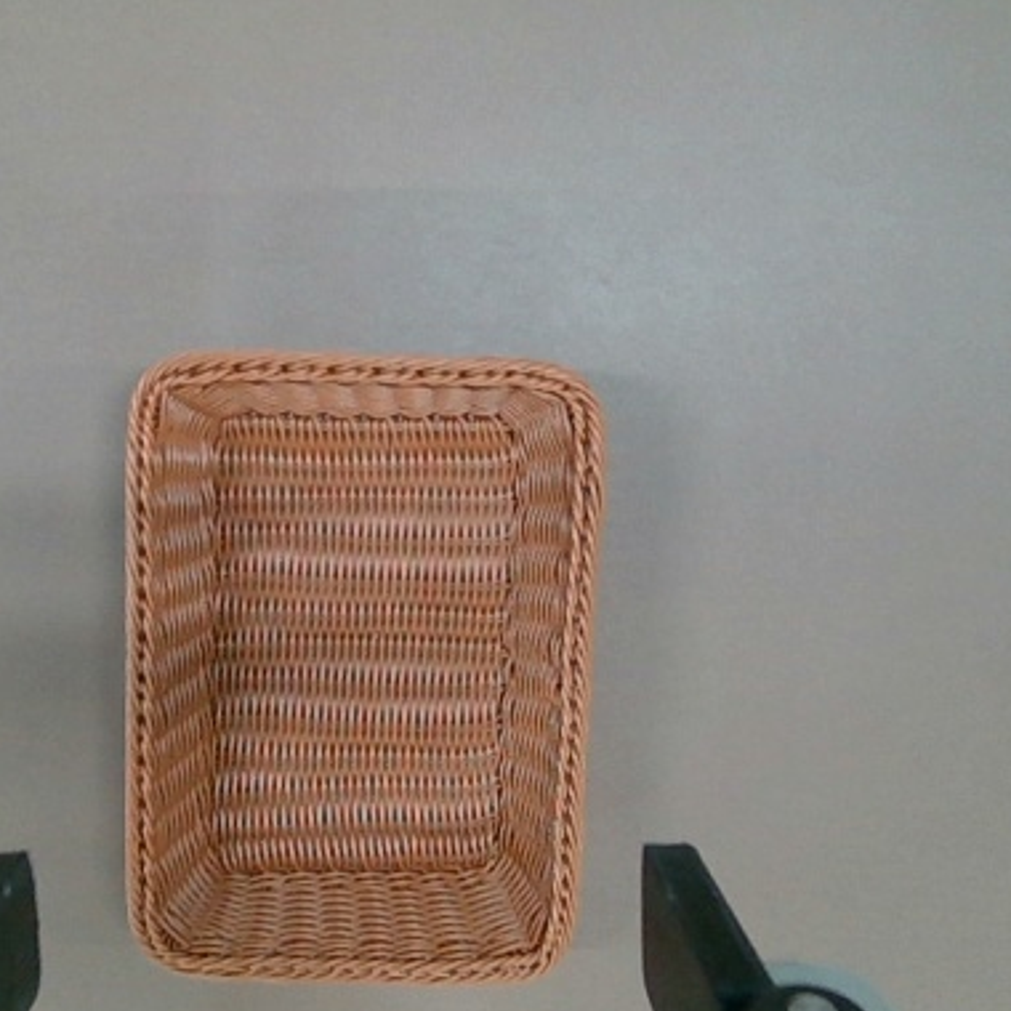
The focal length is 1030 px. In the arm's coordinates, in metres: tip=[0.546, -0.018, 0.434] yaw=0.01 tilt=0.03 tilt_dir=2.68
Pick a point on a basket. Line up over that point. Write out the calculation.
Basket: pixel (363, 533)
Spot straight below the gripper: (400, 518)
Gap right in the picture ≈ -0.022 m
Gap up in the picture ≈ -0.008 m
Picture right, in the arm's axes = (cos(yaw), sin(yaw)) = (cos(0.01), sin(0.01)) = (1.000, 0.010)
Picture up, in the arm's axes = (-sin(yaw), cos(yaw)) = (-0.010, 1.000)
Move = gap right × picture right + gap up × picture up = -0.022 × (1.000, 0.010) + (-0.008) × (-0.010, 1.000) = (-0.022, -0.008) m
Goal = tip + move = (0.546, -0.018) + (-0.022, -0.008) = (0.524, -0.026) m
Length of the move = √((-0.022)² + (-0.008)²) = 0.023 m
Lined up to begin with (within 0.02 m)? 0.023 ≥ 0.02, so no
